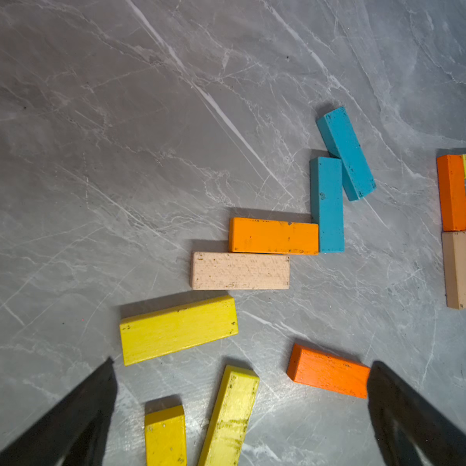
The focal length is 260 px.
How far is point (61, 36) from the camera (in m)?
0.199
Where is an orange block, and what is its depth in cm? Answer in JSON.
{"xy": [318, 369], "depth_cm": 24.3}
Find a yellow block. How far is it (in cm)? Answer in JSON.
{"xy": [157, 334], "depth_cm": 19.6}
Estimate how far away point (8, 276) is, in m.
0.180
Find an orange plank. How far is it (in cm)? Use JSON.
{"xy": [452, 196], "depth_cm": 32.3}
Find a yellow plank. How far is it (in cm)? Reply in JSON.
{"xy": [163, 424], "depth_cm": 19.5}
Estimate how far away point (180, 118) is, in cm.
22.6
